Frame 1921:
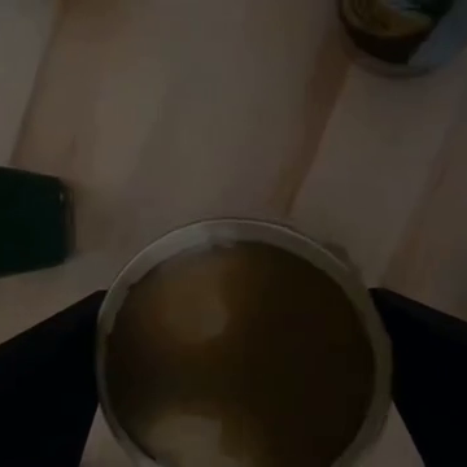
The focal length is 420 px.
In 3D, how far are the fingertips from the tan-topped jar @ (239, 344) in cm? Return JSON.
{"answer_cm": 1.9}
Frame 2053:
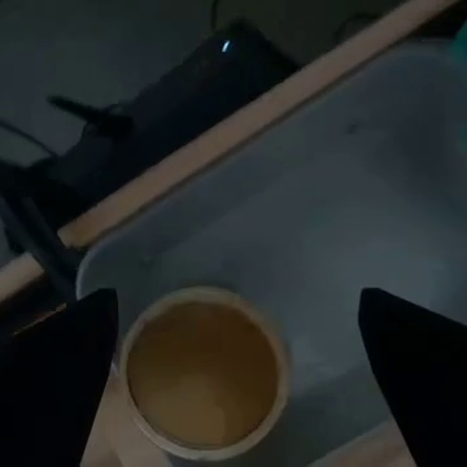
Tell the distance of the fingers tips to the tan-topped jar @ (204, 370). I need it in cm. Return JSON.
{"answer_cm": 4.8}
